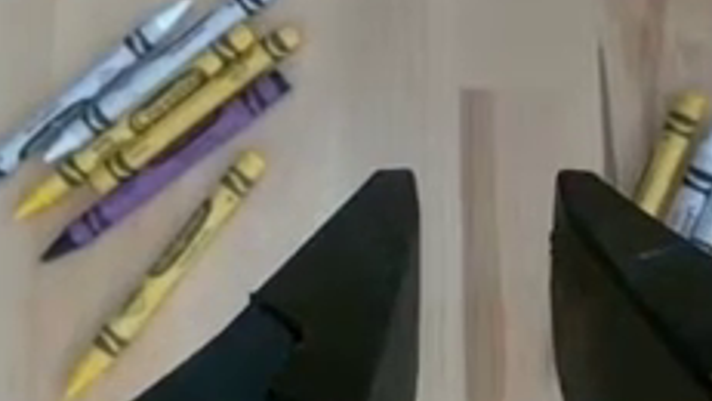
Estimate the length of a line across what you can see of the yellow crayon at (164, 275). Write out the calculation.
Real size ≈ 9.3 cm
Edges: (65, 399), (260, 155)
Apparent size = √((260 − 65)² + (399 − 155)²) = 312 px
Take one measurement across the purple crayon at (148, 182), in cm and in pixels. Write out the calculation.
Real size ≈ 9.3 cm
Edges: (45, 261), (286, 79)
Apparent size = √((286 − 45)² + (261 − 79)²) = 302 px
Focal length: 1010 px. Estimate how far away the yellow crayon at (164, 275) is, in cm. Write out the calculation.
Distance from the camera = focal length × real size / apparent size = 1010 × 9.3 / 312 = 30.1 cm
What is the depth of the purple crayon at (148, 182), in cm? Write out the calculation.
Distance from the camera = focal length × real size / apparent size = 1010 × 9.3 / 302 = 31.1 cm
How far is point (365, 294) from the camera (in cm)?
7.6
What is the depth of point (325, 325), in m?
0.07
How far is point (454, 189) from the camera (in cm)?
30.8
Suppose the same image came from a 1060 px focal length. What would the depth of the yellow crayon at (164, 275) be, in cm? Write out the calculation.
Distance from the camera = focal length × real size / apparent size = 1060 × 9.3 / 312 = 31.6 cm
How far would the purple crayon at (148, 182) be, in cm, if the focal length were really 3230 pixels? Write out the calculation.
Distance from the camera = focal length × real size / apparent size = 3230 × 9.3 / 302 = 99.5 cm
